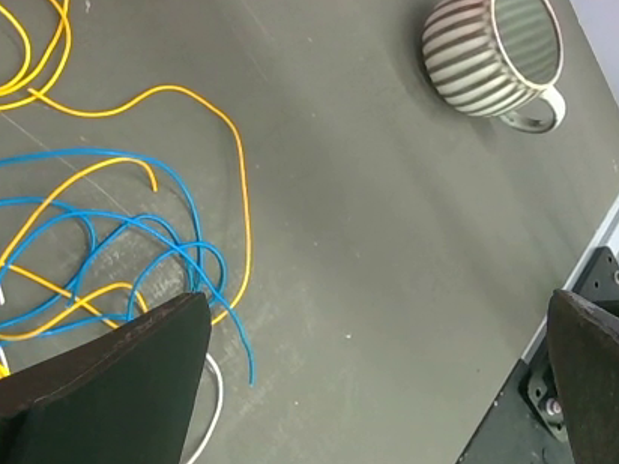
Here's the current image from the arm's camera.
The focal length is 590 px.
1. Pixel (406, 75) vs pixel (301, 379), which is nearer the lens?
Pixel (301, 379).
2. Depth reading at pixel (253, 322), in cm? Roughly is fine.
About 34cm.
3. What's the camera depth reading for pixel (415, 198), in cm? Roughly is fine.
About 43cm.
4. Measure the straight-line distance from pixel (406, 75) to pixel (534, 353). I need it in cm. Roughly is fine.
About 26cm.
5. Identify the one closer to the camera: pixel (68, 42) or pixel (534, 353).
Pixel (68, 42).
